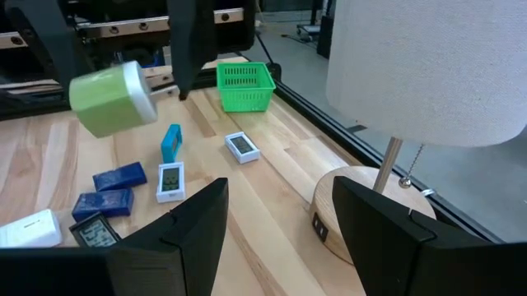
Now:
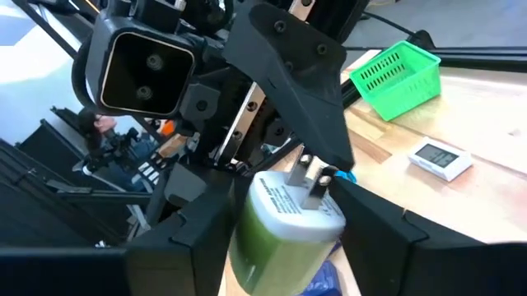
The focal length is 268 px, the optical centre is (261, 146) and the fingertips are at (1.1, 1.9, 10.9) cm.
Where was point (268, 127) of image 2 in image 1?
[136, 48]
